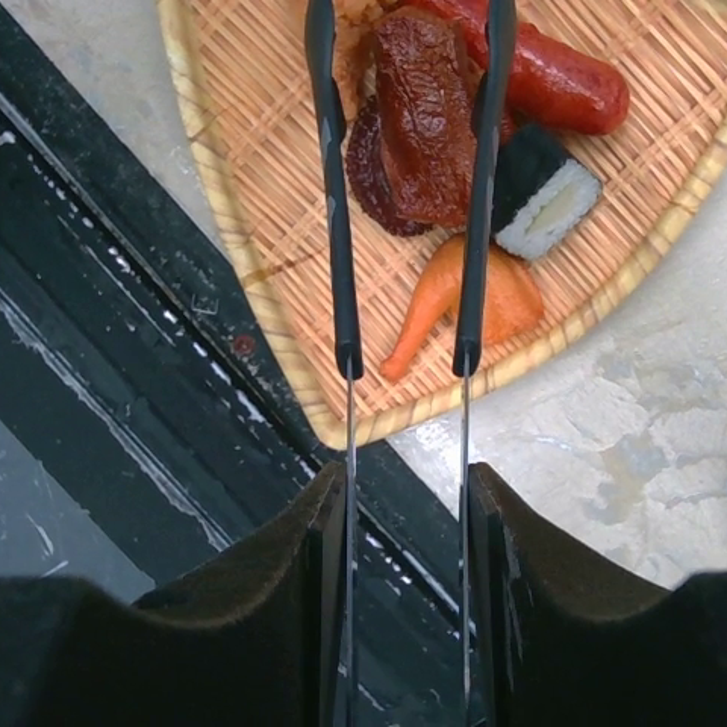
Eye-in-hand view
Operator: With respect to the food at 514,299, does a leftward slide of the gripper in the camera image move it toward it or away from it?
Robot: away from it
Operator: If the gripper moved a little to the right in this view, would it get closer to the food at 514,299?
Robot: yes
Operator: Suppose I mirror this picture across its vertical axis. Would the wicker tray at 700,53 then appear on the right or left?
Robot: left
